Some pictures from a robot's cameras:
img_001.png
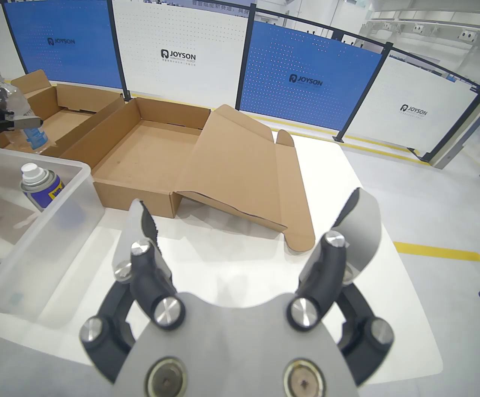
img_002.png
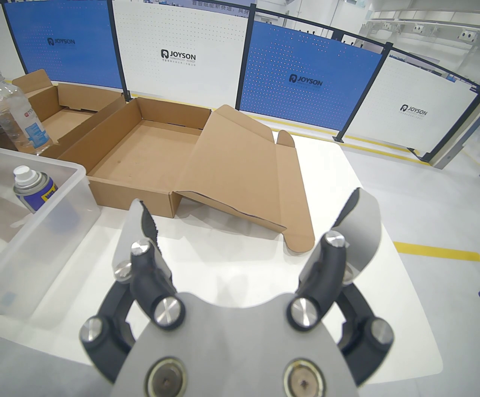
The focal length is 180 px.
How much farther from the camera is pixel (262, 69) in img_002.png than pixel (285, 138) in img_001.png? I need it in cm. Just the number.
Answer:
149.3
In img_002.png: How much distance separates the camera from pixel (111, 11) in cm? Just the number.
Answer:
172.1
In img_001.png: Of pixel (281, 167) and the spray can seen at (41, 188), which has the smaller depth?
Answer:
spray can seen at (41, 188)
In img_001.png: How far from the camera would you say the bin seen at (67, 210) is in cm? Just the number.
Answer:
22.3
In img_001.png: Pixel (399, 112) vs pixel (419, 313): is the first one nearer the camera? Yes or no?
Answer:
no
